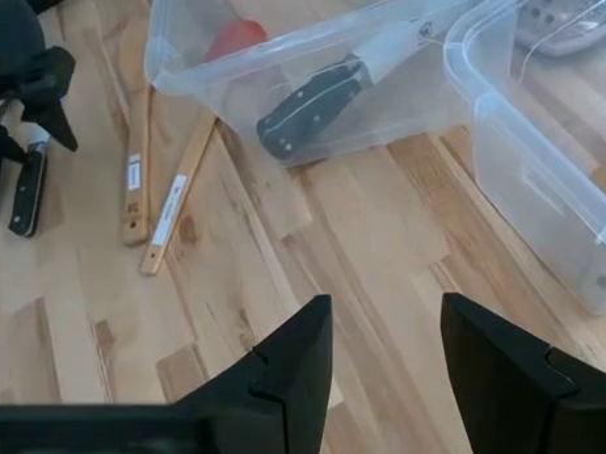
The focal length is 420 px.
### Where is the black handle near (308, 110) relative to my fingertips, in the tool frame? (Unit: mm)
In the end effector's frame, the offset from the fingertips to the black handle near (308, 110) is 44 mm to the left, 31 mm up and 246 mm forward.

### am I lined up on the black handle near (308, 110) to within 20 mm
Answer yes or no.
no

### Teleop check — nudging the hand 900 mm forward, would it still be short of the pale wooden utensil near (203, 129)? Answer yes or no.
no

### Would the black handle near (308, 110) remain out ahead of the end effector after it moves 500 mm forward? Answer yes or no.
no

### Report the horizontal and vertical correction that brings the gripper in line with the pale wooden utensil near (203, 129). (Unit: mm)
166 mm to the left and 5 mm up, then it's aligned.

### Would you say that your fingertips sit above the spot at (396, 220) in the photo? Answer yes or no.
No.

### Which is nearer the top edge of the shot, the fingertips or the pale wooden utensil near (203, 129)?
The pale wooden utensil near (203, 129) is closer to the top edge than the fingertips.

